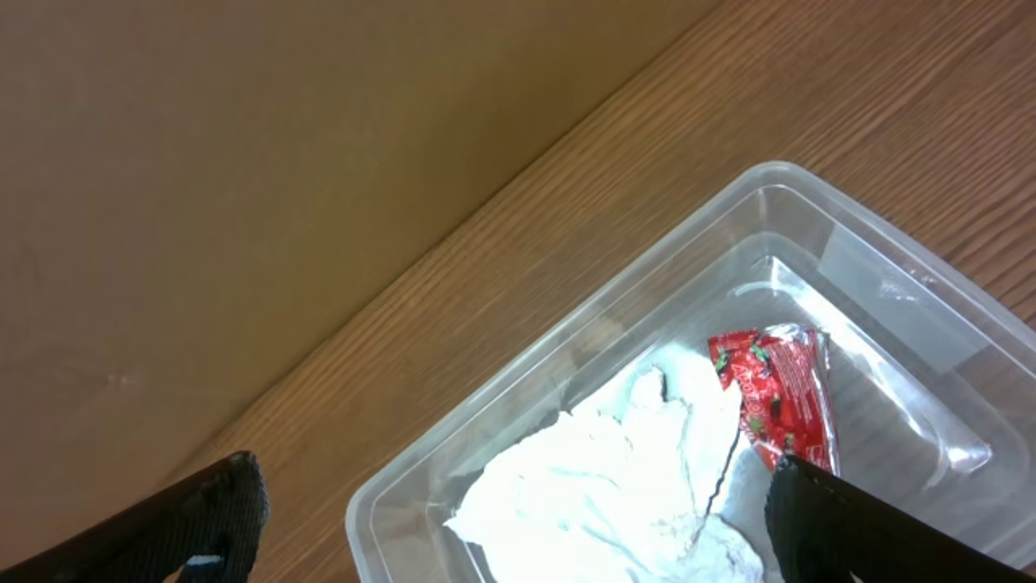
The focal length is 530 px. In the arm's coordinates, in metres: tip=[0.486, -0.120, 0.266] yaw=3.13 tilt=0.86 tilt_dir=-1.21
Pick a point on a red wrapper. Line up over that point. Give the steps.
Red wrapper: at (771, 358)
Spot straight below the gripper: (678, 485)
Error right in the image ≈ 0.059 m
Error up in the image ≈ 0.071 m
Image right, in the arm's axes = (cos(yaw), sin(yaw)) = (cos(3.13), sin(3.13)) = (-1.000, 0.012)
Image up, in the arm's axes = (-sin(yaw), cos(yaw)) = (-0.012, -1.000)
Move = error right * image right + error up * image up = 0.059 * (-1.000, 0.012) + 0.071 * (-0.012, -1.000) = (-0.060, -0.070) m
Target = tip + move = (0.486, -0.120) + (-0.060, -0.070) = (0.426, -0.190) m
Distance to move = sqrt((-0.060)^2 + (-0.070)^2) = 0.092 m
Already lined up (within 0.02 m)? 0.092 >= 0.02, so no
